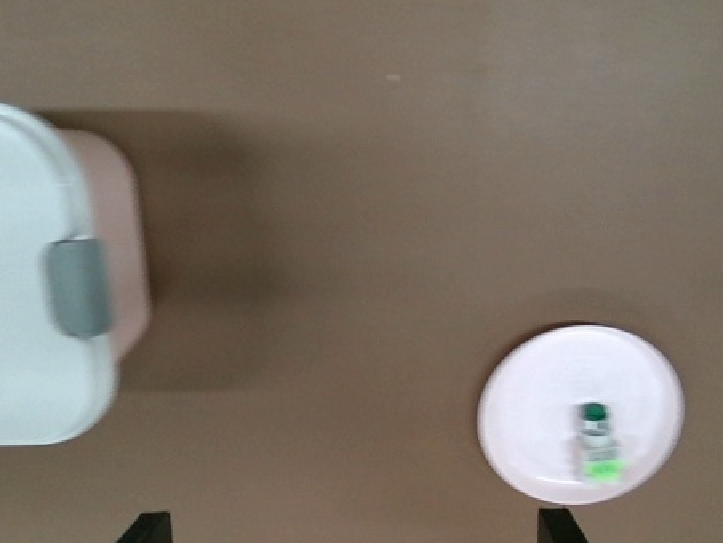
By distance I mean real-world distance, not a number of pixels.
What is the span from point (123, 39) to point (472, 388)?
429mm

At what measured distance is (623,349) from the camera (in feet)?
1.805

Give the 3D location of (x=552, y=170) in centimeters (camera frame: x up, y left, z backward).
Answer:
(8.6, -16.3, -52.3)

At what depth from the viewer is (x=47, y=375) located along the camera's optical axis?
1.421 ft

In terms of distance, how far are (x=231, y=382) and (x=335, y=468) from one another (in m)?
0.134

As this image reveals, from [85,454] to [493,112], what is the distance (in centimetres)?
51.4

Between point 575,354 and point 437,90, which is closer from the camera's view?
point 437,90

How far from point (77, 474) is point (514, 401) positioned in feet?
1.466

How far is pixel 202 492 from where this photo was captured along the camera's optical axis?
631 millimetres

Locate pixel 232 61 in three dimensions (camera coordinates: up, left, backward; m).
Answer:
(0.173, 0.106, -0.524)

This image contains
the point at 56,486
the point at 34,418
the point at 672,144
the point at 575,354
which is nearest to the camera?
the point at 34,418

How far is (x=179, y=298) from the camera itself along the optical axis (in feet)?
1.901

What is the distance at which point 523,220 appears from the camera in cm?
53.6

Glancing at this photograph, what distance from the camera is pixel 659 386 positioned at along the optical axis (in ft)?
1.817

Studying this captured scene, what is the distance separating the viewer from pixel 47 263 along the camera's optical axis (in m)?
0.410

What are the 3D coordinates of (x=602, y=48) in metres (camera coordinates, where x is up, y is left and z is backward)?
(0.180, -0.195, -0.496)

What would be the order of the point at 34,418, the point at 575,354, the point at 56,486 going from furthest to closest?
the point at 56,486, the point at 575,354, the point at 34,418

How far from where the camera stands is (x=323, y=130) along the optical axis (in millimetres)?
532

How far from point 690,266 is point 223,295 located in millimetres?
421

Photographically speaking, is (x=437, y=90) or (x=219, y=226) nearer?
(x=437, y=90)

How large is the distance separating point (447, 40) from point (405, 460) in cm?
38.7

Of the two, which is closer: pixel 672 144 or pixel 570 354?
pixel 672 144

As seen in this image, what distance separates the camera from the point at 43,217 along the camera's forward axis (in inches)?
15.92
